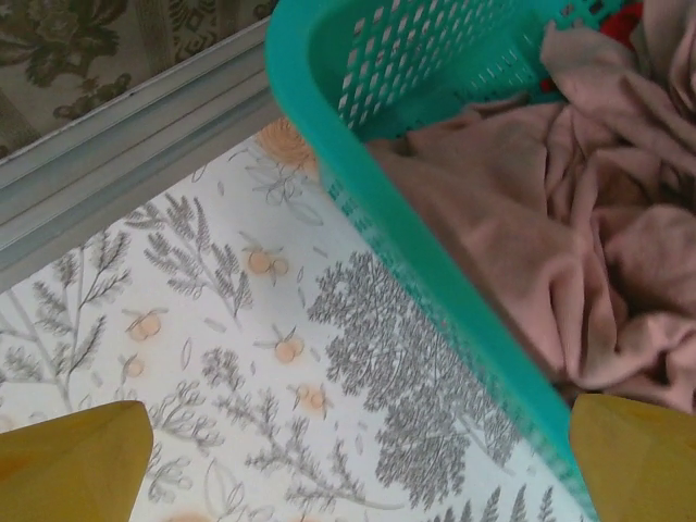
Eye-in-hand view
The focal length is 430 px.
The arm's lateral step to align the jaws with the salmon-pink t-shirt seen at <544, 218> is 0.08 m to the right.
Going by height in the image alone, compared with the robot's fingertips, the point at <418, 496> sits lower.
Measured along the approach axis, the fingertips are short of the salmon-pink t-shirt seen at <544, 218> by 0.10 m.
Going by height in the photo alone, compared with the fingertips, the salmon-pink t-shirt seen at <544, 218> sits higher.
